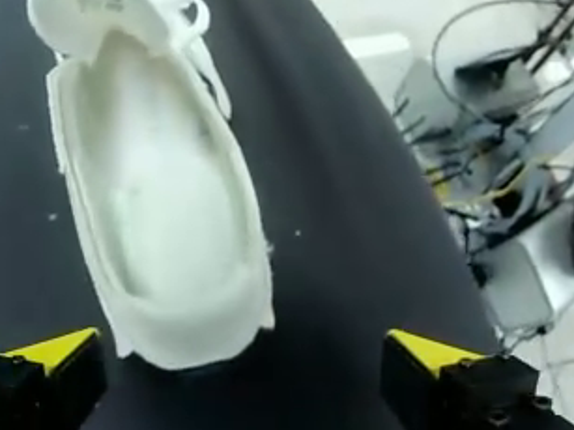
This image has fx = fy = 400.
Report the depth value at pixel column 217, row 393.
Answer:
21.3 centimetres
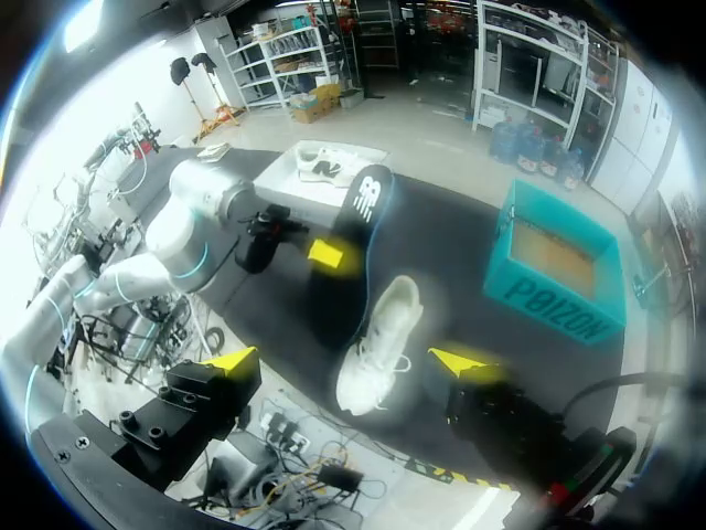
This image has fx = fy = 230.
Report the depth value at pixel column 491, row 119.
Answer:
191.9 centimetres
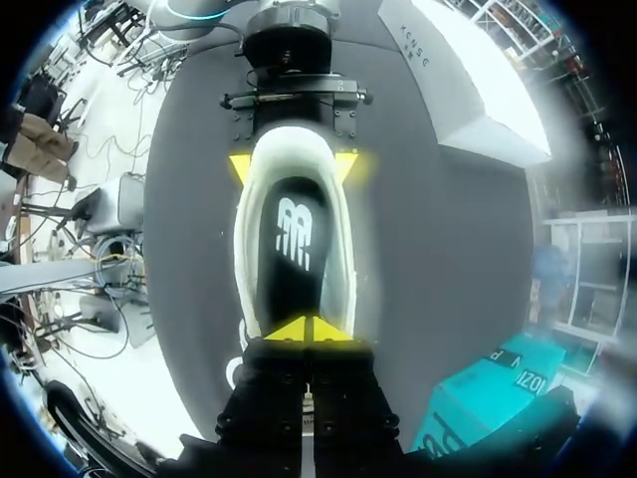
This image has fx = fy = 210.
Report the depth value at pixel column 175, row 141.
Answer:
20.4 centimetres
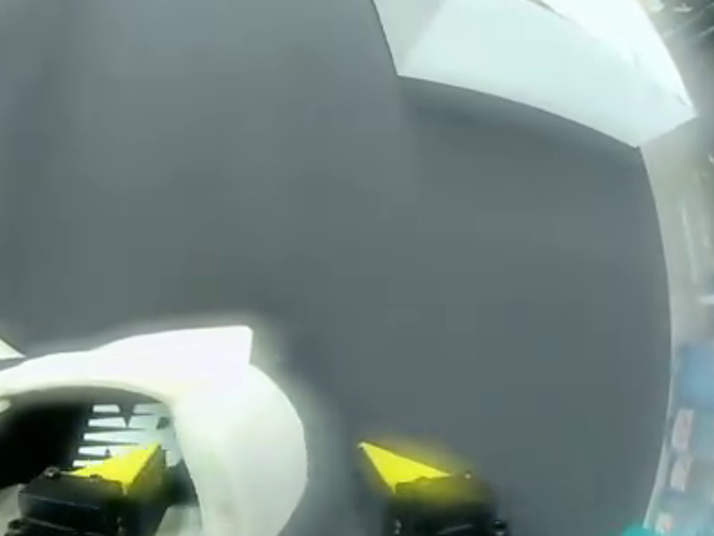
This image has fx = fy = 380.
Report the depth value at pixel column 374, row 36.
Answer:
23.5 centimetres
